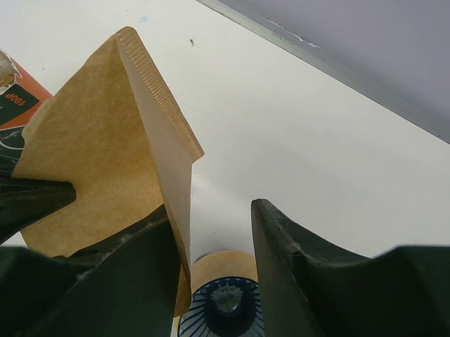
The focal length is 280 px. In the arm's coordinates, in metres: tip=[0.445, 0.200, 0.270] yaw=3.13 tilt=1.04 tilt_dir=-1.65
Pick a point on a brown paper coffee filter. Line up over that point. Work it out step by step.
Brown paper coffee filter: at (113, 135)
Where the gripper would land: (199, 208)
Error right in the image ≈ -0.051 m
Error up in the image ≈ 0.028 m
Image right, in the arm's axes = (cos(yaw), sin(yaw)) = (cos(3.13), sin(3.13)) = (-1.000, 0.012)
Image up, in the arm's axes = (-sin(yaw), cos(yaw)) = (-0.012, -1.000)
Move = error right × image right + error up × image up = -0.051 × (-1.000, 0.012) + 0.028 × (-0.012, -1.000) = (0.051, -0.029) m
Target = tip + move = (0.445, 0.200) + (0.051, -0.029) = (0.496, 0.171) m
Distance to move = √(0.051² + (-0.029)²) = 0.059 m
Already lined up (within 0.02 m)? 0.059 ≥ 0.02, so no
